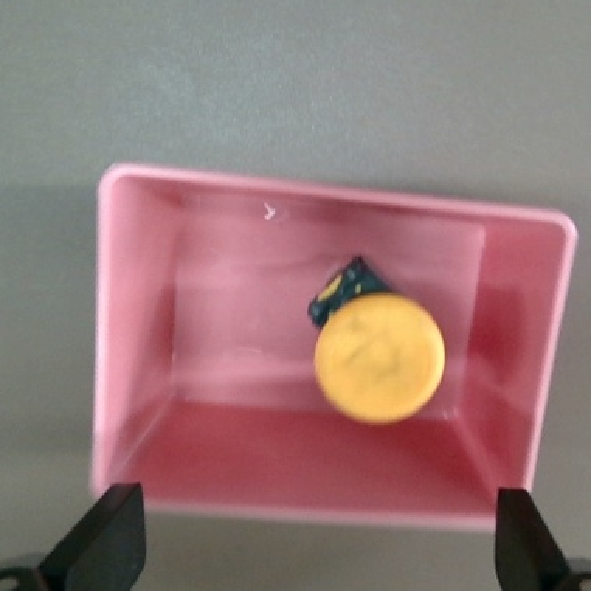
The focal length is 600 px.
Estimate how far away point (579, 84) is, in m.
0.24
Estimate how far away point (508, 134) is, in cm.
24.6
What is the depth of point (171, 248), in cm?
23.3
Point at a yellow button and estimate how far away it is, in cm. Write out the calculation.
Position in the image: (380, 359)
Edge pixels: (334, 404), (426, 313)
Size in pixels = √((426 − 334)² + (404 − 313)²) = 129 px
Actual size ≈ 3.7 cm
Depth = focal length × actual size ÷ size in pixels = 600 × 3.7 ÷ 129 = 17.2 cm
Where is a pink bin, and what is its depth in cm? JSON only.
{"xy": [146, 424], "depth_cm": 22.7}
